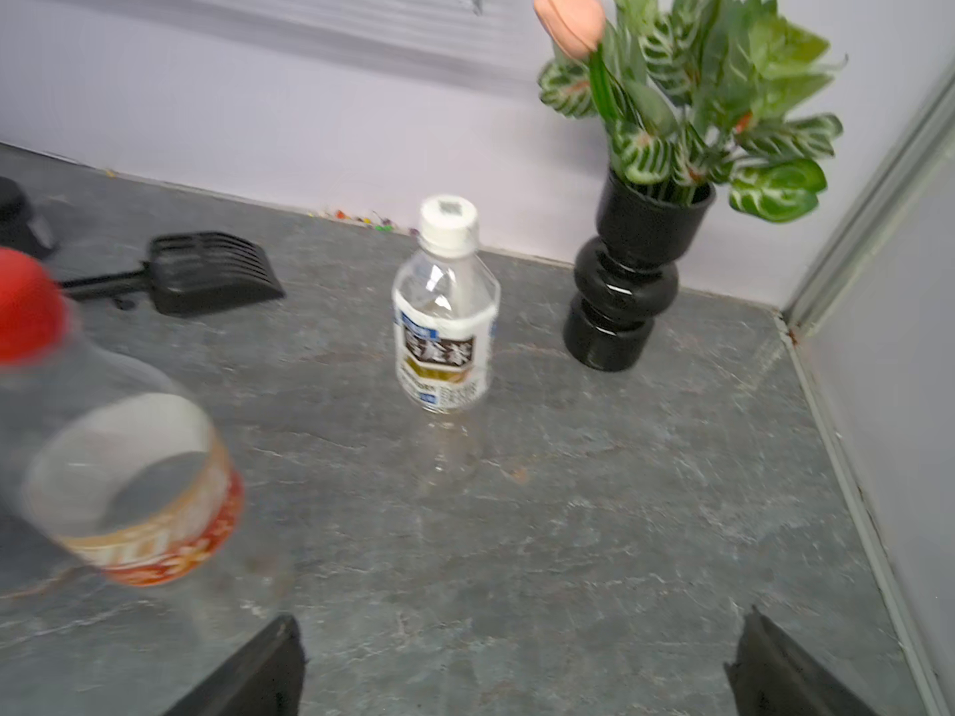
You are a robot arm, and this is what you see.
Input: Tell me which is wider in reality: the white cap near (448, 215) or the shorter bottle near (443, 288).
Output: shorter bottle
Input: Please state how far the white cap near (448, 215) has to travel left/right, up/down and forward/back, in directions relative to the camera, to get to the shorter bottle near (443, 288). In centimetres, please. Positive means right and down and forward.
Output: -0.4, 3.2, 1.2
